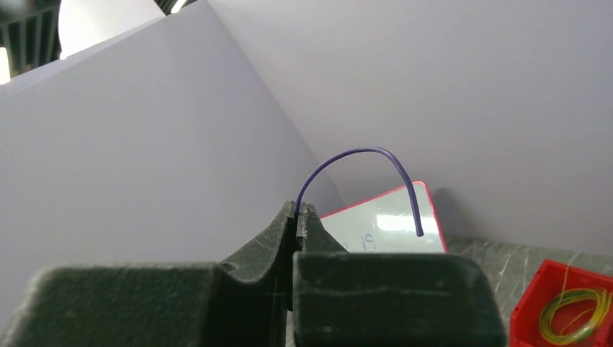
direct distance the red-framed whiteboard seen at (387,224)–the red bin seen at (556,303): 0.36 m
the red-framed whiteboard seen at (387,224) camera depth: 0.80 m
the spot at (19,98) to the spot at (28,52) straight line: 3.85 m
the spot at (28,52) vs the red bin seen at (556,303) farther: the spot at (28,52)
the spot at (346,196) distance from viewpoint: 1.12 m
